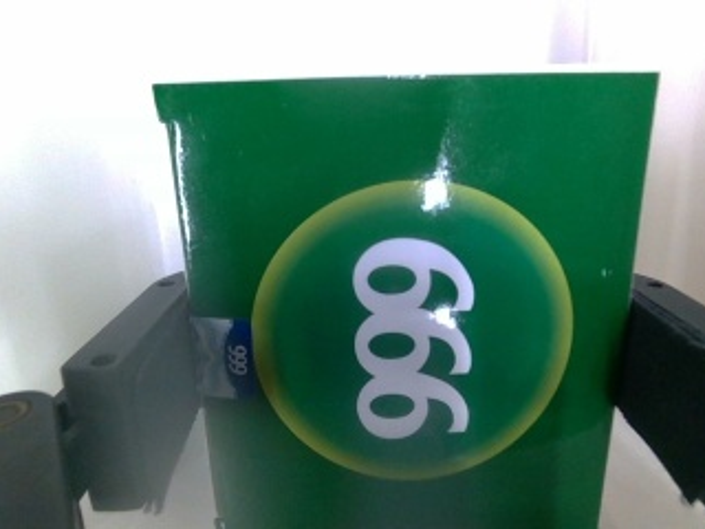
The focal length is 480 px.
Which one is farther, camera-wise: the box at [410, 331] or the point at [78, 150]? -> point at [78, 150]
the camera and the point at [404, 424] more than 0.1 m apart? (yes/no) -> no
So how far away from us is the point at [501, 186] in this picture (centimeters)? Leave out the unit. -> 7.3
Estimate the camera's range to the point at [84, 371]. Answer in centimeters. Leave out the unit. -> 6.4
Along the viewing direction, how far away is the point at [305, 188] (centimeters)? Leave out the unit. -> 7.4
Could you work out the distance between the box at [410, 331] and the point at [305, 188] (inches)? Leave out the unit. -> 1.1
